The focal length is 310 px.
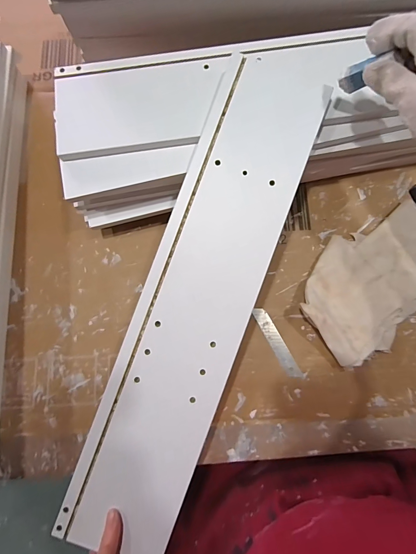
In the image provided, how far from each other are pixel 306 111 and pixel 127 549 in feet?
1.66

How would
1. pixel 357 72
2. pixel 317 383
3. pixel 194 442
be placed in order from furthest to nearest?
pixel 317 383
pixel 194 442
pixel 357 72

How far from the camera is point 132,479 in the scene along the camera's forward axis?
34.6 cm

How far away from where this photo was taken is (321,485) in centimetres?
34.8

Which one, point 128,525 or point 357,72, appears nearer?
point 357,72

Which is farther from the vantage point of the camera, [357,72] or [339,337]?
[339,337]

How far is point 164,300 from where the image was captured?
340mm

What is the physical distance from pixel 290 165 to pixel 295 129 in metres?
0.04

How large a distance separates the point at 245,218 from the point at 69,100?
0.24 m

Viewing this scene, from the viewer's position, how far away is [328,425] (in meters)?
0.38

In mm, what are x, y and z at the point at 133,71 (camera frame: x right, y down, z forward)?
(-89, -247, 359)

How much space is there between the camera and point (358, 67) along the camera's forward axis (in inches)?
11.32

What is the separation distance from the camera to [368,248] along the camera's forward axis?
39.4 cm

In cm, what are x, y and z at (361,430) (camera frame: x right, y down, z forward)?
(18.8, 18.7, 37.7)

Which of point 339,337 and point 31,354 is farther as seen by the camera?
point 31,354

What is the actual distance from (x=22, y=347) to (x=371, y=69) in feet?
1.66

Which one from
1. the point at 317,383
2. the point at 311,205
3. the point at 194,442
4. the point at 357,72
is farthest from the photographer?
the point at 311,205

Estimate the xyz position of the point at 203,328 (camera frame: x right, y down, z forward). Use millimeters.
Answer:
(-4, 56, 340)

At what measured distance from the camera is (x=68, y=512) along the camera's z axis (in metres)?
0.34

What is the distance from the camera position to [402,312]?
0.38 meters

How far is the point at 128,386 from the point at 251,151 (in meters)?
0.29

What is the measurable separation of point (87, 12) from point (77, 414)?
493 mm

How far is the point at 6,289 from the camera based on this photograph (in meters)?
0.42
